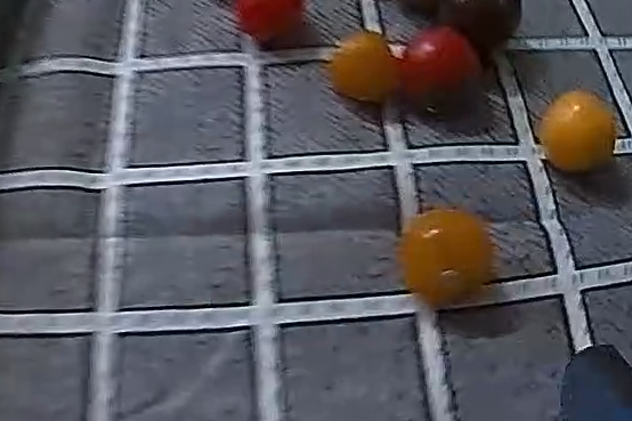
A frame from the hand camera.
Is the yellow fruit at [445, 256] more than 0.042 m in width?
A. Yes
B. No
B
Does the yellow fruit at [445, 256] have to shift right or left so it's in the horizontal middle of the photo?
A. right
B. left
B
